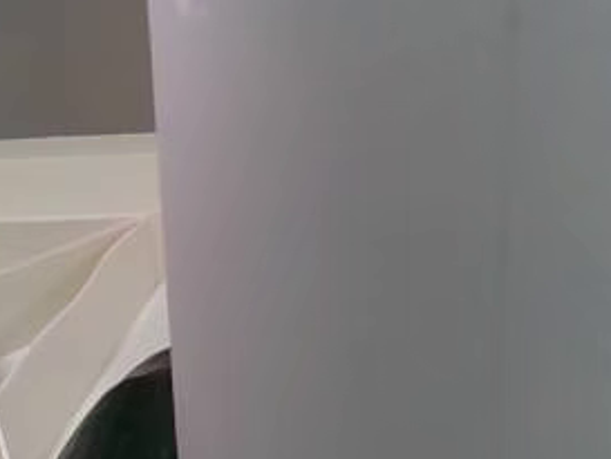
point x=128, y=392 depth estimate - 0.071 metres.
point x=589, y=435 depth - 0.055 metres.
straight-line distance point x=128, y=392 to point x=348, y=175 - 0.028 metres.
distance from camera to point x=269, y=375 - 0.056 metres.
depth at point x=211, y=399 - 0.059 metres.
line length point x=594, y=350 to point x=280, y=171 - 0.022 metres.
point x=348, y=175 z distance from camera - 0.054 metres.
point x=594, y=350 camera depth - 0.054 metres.
